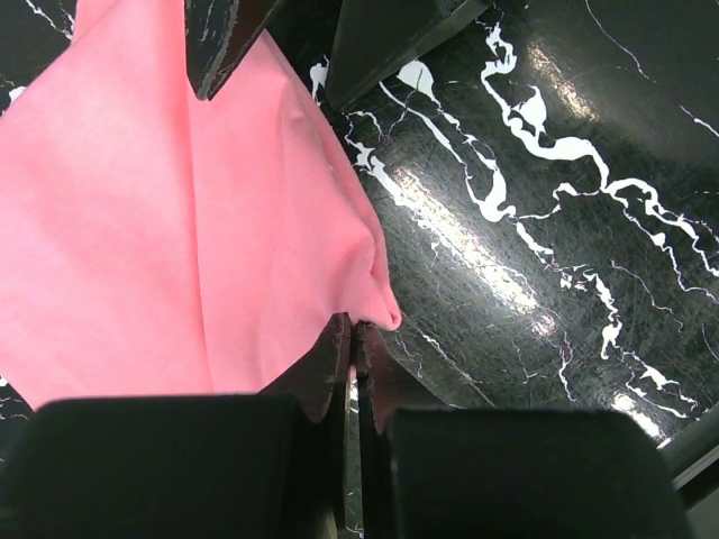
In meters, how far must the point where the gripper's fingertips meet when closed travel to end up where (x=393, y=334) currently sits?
0.098

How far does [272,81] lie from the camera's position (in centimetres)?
17.9

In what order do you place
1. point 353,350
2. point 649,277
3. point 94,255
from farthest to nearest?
point 649,277, point 94,255, point 353,350

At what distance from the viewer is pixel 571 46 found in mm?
215

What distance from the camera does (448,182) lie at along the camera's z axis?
0.748 feet

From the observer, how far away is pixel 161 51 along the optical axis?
7.32 inches

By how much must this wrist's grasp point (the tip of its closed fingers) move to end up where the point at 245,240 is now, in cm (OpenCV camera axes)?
(-5.1, -3.4, 5.0)

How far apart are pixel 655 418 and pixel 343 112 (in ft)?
0.817

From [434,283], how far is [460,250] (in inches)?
0.88

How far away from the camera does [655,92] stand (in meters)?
0.219

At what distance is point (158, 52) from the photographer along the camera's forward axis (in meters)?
0.186

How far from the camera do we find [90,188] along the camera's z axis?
20.3 cm

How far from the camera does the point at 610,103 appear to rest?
220 millimetres

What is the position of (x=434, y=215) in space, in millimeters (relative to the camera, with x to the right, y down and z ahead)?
(39, -31, 231)

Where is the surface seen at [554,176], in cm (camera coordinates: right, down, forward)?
(10.1, -5.1, 22.7)

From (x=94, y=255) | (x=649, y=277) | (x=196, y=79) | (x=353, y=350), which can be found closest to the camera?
(x=353, y=350)

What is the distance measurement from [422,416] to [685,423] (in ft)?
0.984

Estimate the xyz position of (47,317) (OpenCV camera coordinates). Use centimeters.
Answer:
(-16.0, 2.2, 22.1)

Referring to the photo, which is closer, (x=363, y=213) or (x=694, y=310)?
(x=363, y=213)

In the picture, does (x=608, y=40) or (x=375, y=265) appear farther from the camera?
(x=608, y=40)

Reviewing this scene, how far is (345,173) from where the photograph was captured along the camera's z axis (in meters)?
0.176

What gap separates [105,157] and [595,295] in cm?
25.9

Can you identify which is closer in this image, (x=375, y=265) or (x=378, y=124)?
(x=375, y=265)

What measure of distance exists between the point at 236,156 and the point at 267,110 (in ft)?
0.081

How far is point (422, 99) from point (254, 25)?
109 mm

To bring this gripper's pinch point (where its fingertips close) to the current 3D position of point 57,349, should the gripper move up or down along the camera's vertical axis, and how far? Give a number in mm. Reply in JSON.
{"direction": "down", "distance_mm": 20}

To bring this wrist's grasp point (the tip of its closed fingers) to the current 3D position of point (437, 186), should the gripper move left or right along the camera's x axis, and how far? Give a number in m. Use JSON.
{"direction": "right", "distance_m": 0.042}
